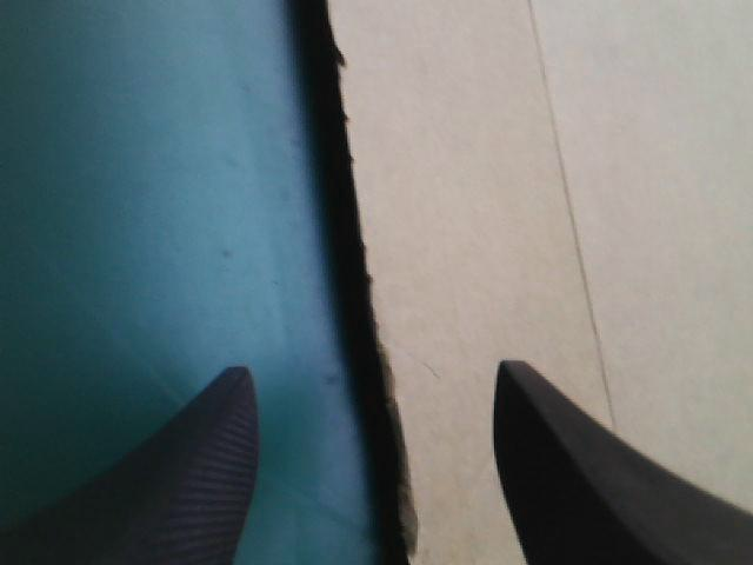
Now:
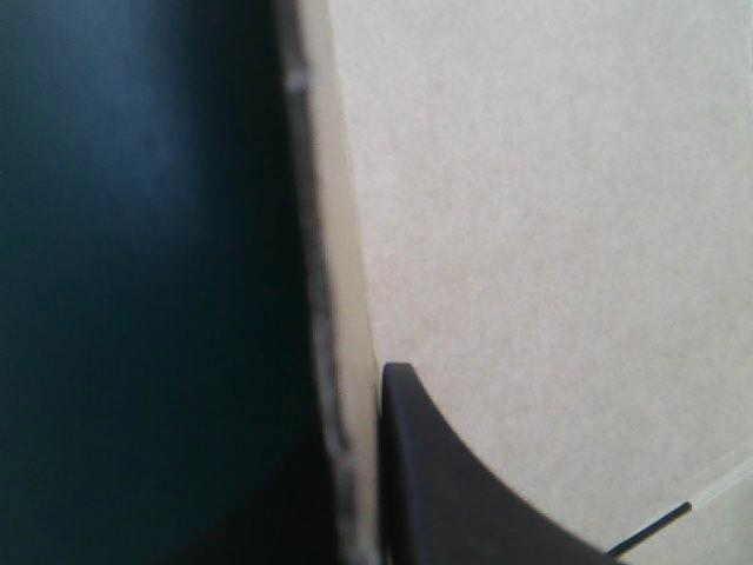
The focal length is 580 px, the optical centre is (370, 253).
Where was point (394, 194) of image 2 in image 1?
[607, 149]
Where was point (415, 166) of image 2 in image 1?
[623, 136]
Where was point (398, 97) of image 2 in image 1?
[619, 84]
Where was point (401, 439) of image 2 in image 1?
on the gripper
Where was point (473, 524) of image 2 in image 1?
on the gripper
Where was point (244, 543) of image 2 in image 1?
on the gripper
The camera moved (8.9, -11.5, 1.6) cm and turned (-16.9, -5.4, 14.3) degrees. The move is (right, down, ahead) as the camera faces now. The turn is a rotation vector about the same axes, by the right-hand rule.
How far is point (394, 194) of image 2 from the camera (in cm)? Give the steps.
Same point in image 1: (607, 149)
Lens distortion: small
With the camera's turn undone = (607, 149) rotated by (16.9, 5.4, -14.3) degrees = (645, -128)
Disparity in y = -128 − 194 = -322 px
Pixels from centre = -128 − 253 = -381 px
Depth = (focal length × move down − pixels from centre × move ahead) / disparity = (580 × (-11.5) − (-381) × 1.6) / (-322) = (-6670 − (-609.6)) / (-322) = -6060.4 / (-322) = 18.8 cm
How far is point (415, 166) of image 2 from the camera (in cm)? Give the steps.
Same point in image 1: (623, 136)
Lens distortion: small
With the camera's turn undone = (623, 136) rotated by (16.9, 5.4, -14.3) degrees = (663, -151)
Disparity in y = -151 − 166 = -317 px
Pixels from centre = -151 − 253 = -404 px
Depth = (focal length × move down − pixels from centre × move ahead) / disparity = (580 × (-11.5) − (-404) × 1.6) / (-317) = (-6670 − (-646.4)) / (-317) = -6023.6 / (-317) = 19.0 cm
